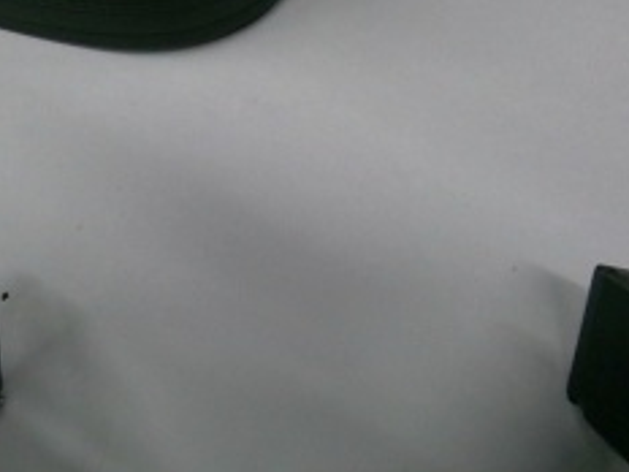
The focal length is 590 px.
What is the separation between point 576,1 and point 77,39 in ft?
0.430

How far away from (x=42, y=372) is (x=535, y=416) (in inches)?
3.40

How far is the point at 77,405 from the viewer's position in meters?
0.107

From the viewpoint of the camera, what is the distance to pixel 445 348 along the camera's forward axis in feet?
0.401

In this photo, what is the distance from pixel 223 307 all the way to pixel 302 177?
3.5 centimetres

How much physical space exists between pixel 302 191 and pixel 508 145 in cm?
5.0

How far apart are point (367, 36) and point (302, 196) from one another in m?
0.050

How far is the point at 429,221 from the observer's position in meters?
0.134

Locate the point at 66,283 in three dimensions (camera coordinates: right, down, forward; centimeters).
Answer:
(-5.2, 1.0, 11.7)

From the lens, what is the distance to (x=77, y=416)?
0.107 meters

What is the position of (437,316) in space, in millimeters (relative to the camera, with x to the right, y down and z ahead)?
(24, 16, 125)

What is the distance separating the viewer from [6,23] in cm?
13.9

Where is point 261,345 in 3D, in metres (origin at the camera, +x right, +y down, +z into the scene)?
(-0.011, 0.022, 0.117)

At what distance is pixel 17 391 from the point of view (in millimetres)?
91

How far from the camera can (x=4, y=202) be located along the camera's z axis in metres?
0.123

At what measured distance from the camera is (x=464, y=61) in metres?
0.155

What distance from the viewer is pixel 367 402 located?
4.54 inches
